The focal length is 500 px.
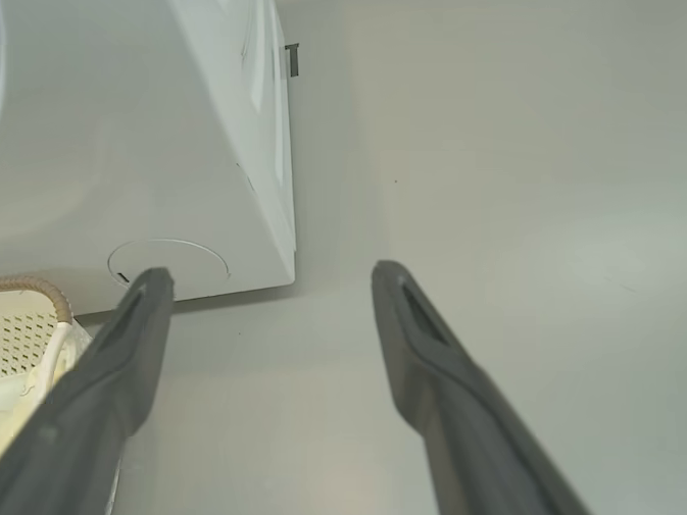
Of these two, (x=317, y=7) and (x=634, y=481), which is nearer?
(x=634, y=481)

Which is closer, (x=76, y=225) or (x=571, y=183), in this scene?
(x=76, y=225)

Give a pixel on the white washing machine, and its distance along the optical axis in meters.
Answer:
(111, 105), 0.285 meters

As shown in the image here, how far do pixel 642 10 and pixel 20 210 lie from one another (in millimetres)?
763

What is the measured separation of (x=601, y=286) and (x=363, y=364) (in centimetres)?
22.5

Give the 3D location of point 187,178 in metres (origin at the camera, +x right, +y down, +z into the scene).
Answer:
(-0.113, -0.057, 0.349)

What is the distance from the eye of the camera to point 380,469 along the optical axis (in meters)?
0.427

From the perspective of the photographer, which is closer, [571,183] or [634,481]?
[634,481]

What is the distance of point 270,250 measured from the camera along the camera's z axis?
43.7 cm

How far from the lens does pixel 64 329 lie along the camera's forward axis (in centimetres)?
35.8

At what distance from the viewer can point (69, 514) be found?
6.0cm

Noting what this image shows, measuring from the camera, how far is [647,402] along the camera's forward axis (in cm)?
43.3

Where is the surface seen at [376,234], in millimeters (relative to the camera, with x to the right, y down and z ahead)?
(34, -26, 548)

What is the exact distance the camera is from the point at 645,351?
1.489 feet

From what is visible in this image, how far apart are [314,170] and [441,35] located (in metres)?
0.285

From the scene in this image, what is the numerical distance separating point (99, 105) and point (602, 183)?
488 millimetres

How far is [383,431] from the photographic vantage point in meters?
0.442

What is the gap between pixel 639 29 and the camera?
651 millimetres
